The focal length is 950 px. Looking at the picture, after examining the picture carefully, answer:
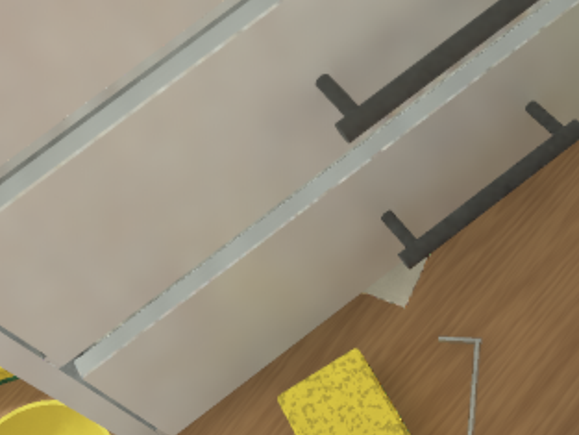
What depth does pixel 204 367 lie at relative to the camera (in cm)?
54.8

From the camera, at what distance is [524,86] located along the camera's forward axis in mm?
530

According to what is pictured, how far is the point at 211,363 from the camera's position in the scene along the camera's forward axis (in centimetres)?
55.0

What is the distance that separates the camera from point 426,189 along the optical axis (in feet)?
1.799

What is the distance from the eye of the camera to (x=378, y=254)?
569mm

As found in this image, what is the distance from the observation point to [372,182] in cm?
51.2

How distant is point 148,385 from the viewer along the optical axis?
1.734ft
